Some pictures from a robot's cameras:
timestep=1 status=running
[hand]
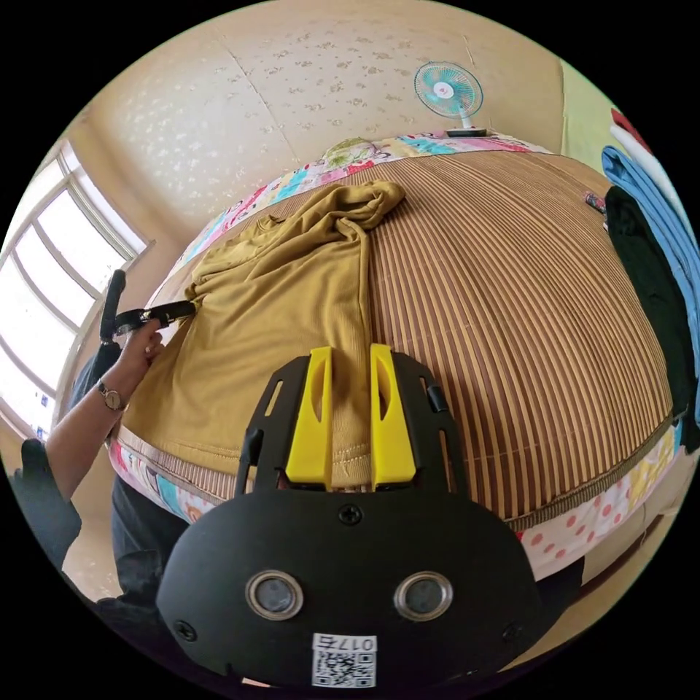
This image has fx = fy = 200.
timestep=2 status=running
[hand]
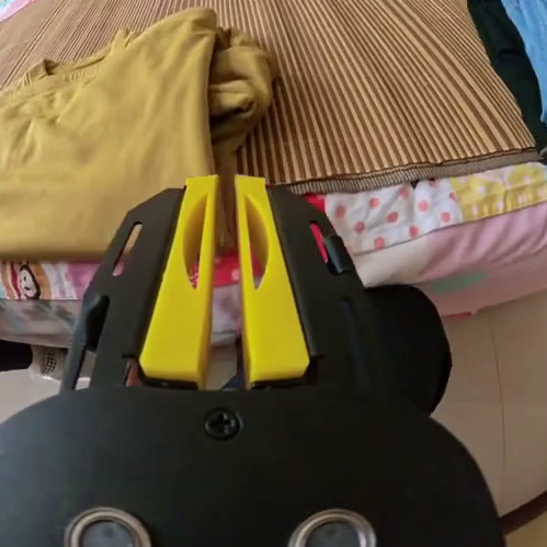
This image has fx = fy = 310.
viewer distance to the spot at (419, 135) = 9.3 inches
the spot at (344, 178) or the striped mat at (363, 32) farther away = the striped mat at (363, 32)
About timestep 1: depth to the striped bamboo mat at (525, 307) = 5.3 inches
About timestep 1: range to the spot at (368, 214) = 9.7 inches
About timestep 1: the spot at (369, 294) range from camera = 7.9 inches
